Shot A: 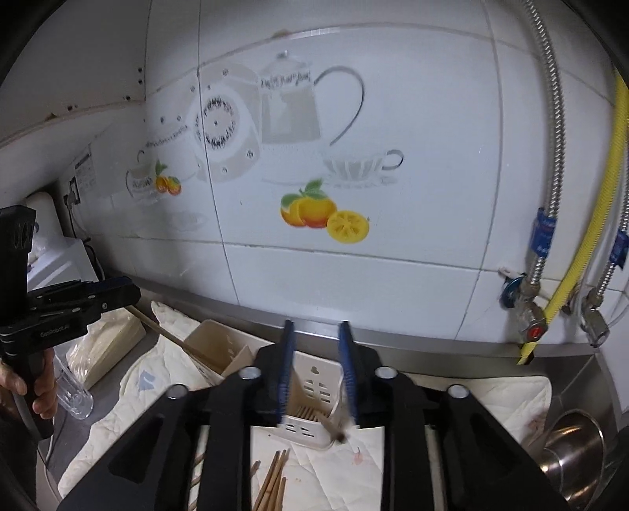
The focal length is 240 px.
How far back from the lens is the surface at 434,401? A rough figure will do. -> 0.07 m
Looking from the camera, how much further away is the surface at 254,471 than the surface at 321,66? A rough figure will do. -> 0.06 m
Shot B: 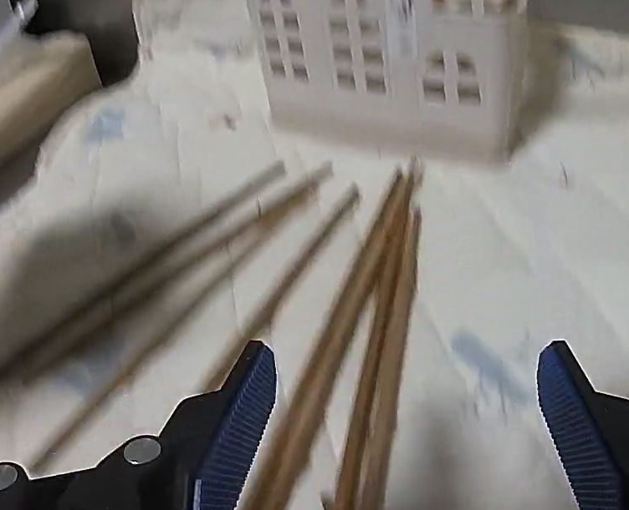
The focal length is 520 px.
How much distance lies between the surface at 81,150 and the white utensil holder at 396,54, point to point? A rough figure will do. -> 0.30 m
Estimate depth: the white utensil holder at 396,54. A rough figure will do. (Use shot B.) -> 0.29 m
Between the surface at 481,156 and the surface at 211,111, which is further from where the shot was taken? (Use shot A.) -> The surface at 211,111
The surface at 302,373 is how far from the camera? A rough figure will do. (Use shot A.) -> 0.26 m
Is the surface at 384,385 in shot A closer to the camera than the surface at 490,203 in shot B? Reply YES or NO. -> YES
